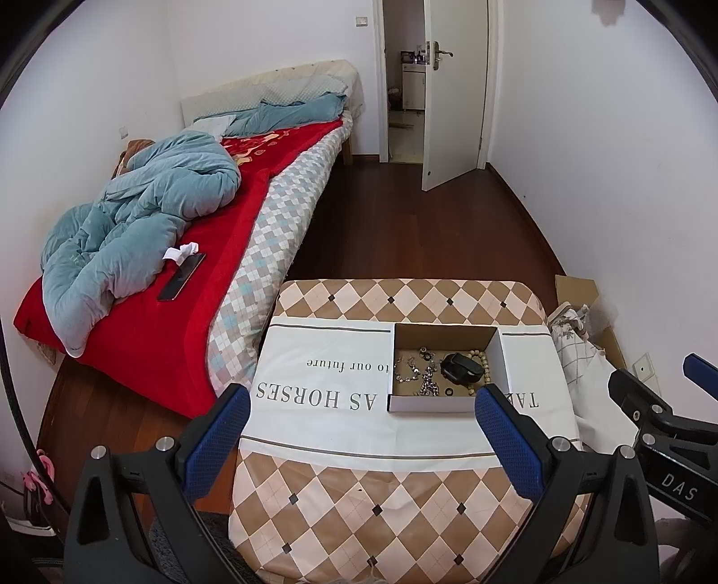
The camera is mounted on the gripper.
- the spot at (172, 258) distance from lens (cm): 56.1
- the spot at (468, 144) distance from lens (cm): 180.0
- the spot at (265, 164) distance from lens (cm): 104.1
- the spot at (404, 364) distance from lens (cm): 46.0
- the spot at (390, 120) distance from lens (cm): 331.2
- the spot at (317, 94) distance from lens (cm): 161.0
- the spot at (552, 171) distance to camera (cm): 109.8
